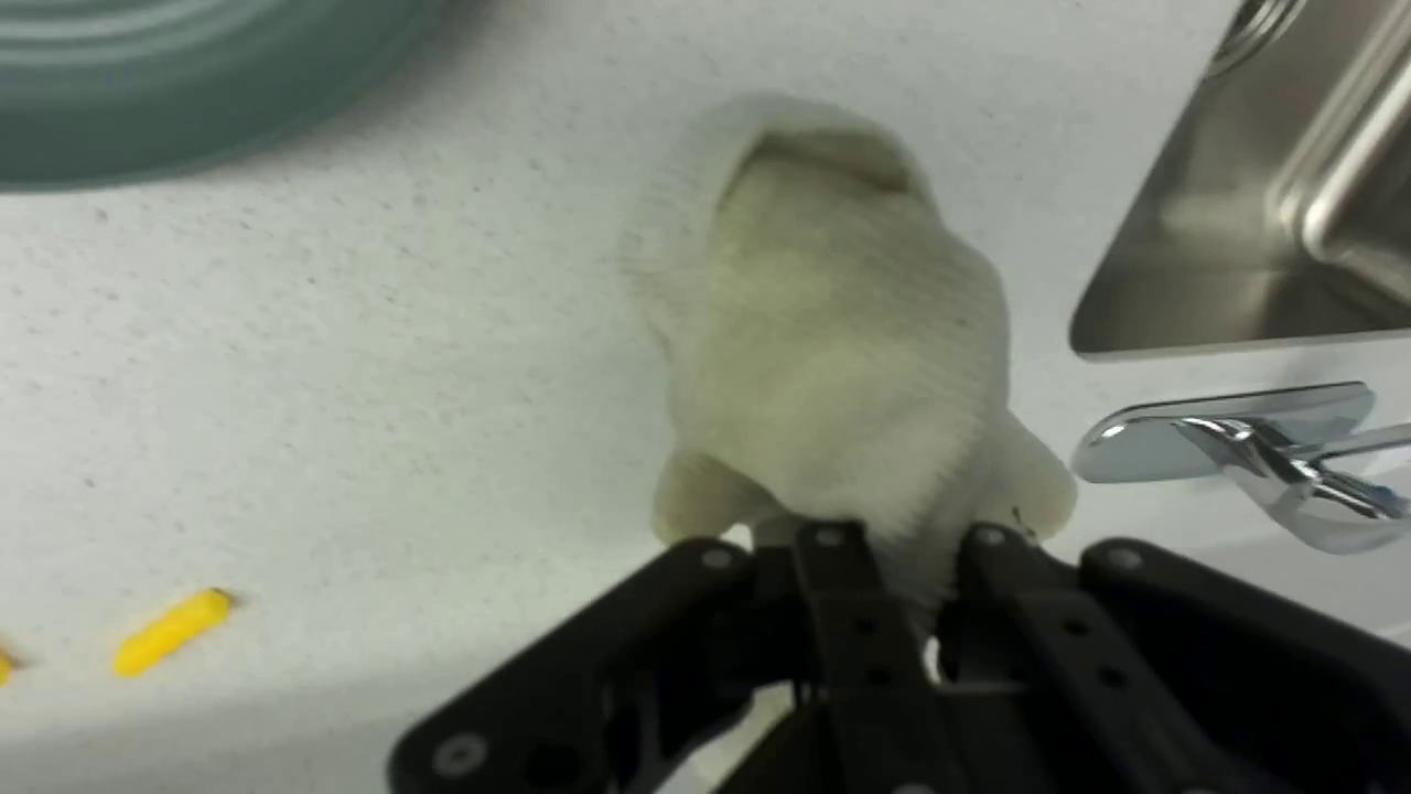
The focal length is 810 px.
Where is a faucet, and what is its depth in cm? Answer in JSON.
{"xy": [1283, 469], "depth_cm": 48.4}
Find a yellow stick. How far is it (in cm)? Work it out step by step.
Position in the image: (171, 632)
Edges: (113, 667), (230, 593)
Apparent size = √((230 − 113)² + (667 − 593)²) = 138 px
Physical size ≈ 5.7 cm
Distance from the camera = focal length × physical size / apparent size = 810 × 5.7 / 138 = 33.5 cm
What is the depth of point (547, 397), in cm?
32.6
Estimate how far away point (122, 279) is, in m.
0.242
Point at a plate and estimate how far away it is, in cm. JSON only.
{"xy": [211, 121], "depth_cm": 20.0}
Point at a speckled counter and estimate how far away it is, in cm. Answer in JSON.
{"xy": [442, 364], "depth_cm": 29.9}
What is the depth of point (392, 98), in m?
0.232
